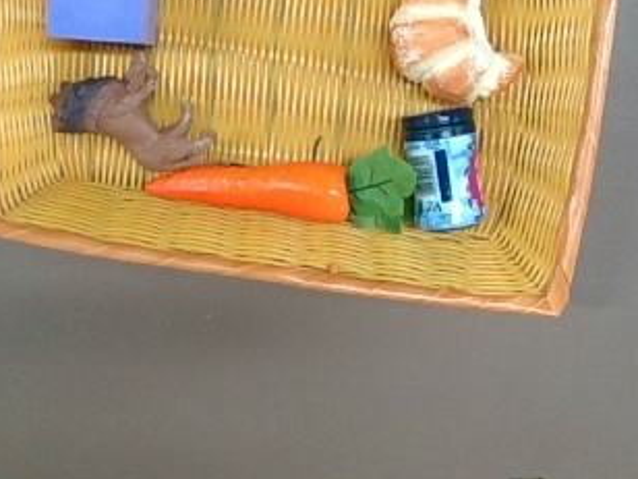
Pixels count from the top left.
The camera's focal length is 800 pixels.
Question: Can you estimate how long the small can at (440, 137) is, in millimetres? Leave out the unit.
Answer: 76

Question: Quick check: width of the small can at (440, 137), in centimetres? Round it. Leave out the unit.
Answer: 4

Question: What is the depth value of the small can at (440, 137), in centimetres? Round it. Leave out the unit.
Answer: 52

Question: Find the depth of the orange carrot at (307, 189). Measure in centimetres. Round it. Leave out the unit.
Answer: 54

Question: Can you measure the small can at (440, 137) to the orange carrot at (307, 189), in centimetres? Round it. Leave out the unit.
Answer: 9

